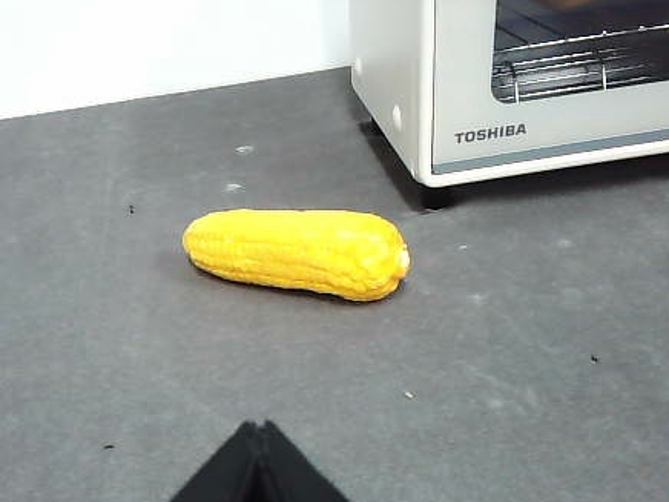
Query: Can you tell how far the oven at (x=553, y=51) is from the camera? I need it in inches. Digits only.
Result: 14.8
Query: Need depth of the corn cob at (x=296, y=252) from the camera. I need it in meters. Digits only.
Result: 0.359
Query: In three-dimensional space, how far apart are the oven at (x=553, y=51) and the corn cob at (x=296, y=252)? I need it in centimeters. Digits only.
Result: 17.7
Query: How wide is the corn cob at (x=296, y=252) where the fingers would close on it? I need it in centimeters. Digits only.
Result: 4.2
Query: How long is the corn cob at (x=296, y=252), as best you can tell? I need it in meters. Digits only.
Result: 0.131
